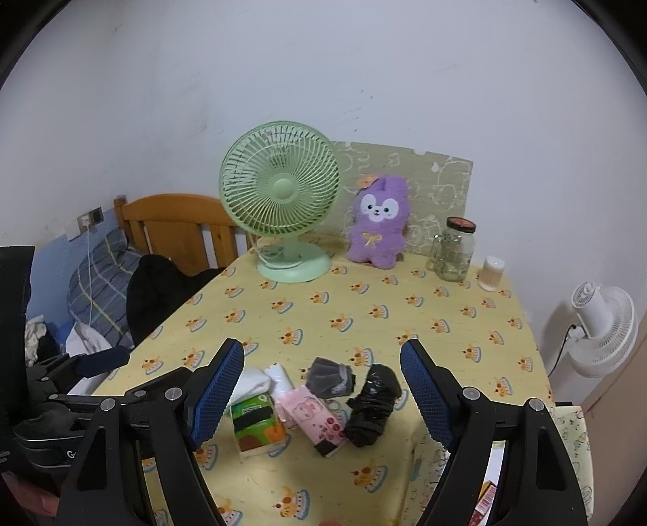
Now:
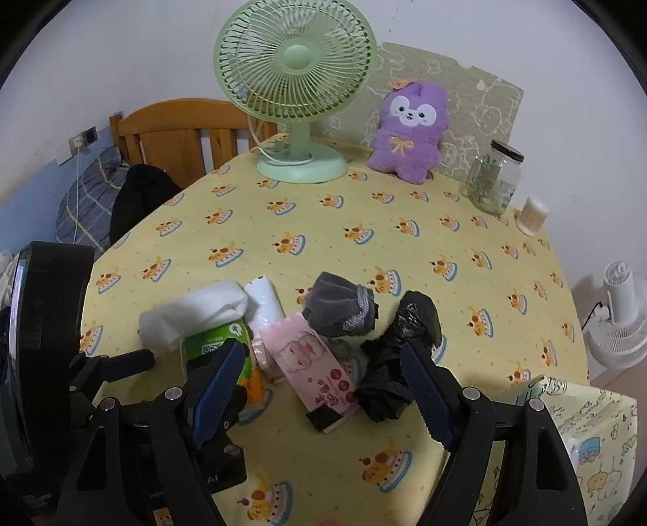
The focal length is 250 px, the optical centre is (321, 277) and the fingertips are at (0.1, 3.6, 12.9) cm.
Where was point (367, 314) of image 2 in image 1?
[347, 382]
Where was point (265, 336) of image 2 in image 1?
[282, 400]
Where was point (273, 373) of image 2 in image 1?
[290, 423]
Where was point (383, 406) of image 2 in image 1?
[362, 437]
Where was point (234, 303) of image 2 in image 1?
[262, 383]
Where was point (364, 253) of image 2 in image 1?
[345, 338]
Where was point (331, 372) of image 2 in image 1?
[327, 419]
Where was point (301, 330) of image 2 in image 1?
[305, 396]
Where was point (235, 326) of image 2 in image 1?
[262, 396]
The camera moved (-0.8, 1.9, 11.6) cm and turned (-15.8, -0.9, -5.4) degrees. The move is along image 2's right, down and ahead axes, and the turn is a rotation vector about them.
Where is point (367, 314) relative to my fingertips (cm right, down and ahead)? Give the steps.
Same point in image 1: (347, 382)
Lens distortion: small
Without the rotation = (347, 382) rotated by (15.8, 0.9, 5.4) degrees = (343, 310)
Disparity in x = 343 - 367 = -24 px
Pixels from centre = 343 - 321 = 22 px
Depth = (focal length · move right - pixels from centre · move ahead) / disparity = (250 · (-0.8) - 22 · 11.6) / (-24) = (-200 - 255.2) / (-24) = -455.2 / (-24) = 19.0 cm
Right of the camera = (x - centre x) · depth / focal length = (367 - 321) · 19.0 / 250 = 3.5 cm
Down from the camera = (y - centre y) · depth / focal length = (314 - 277) · 19.0 / 250 = 2.8 cm
From the fingertips = (right, down, depth) - fingertips = (3.5, 2.8, 19.0) - (0.1, 3.6, 12.9) = (3.4, -0.8, 6.1) cm
Between the fingers? no
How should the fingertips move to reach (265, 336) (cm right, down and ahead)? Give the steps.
Same point in image 1: (282, 400)
Lens distortion: too large to triangulate
Depth by eye ≈ 18.7 cm
Right of the camera ≈ -4.3 cm
Down from the camera ≈ 4.6 cm
From the fingertips = (right, down, depth) - fingertips = (-4.3, 4.6, 18.7) - (0.1, 3.6, 12.9) = (-4.4, 1.0, 5.8) cm
Between the fingers? no
